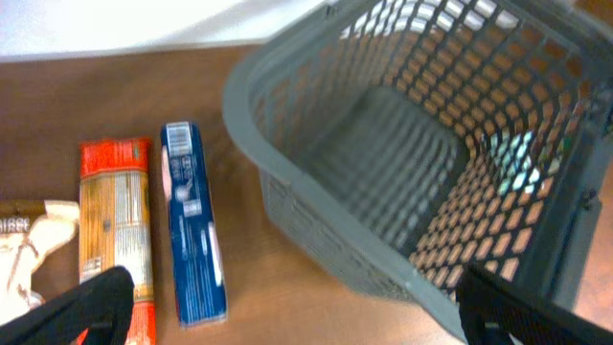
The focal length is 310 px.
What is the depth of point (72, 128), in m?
0.490
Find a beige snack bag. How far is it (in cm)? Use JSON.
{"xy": [23, 254], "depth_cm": 38.3}
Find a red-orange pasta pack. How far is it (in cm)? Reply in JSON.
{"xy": [114, 225], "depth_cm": 41.2}
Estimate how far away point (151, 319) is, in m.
0.384
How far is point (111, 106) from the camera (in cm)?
51.9
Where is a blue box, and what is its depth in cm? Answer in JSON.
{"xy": [192, 230], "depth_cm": 38.8}
